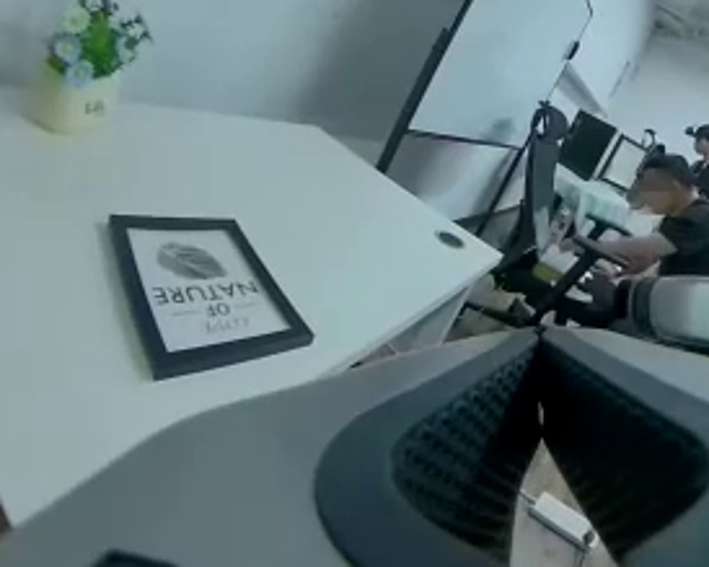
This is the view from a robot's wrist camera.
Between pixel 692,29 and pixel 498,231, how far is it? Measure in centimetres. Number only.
384.9

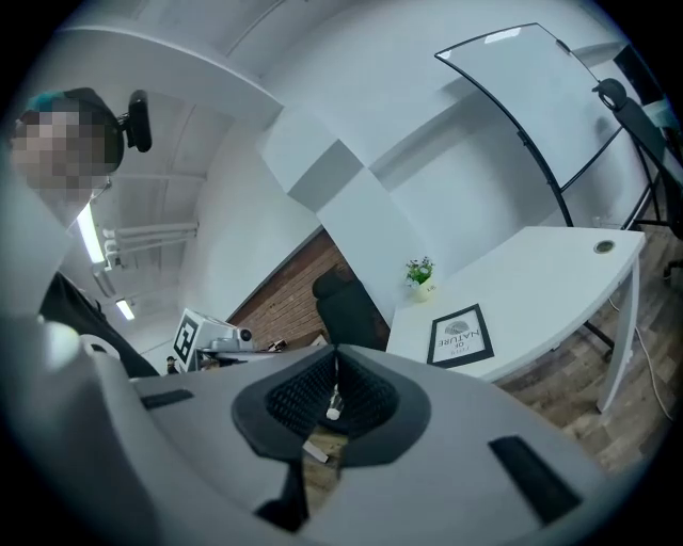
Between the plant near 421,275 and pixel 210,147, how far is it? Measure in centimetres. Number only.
239.7

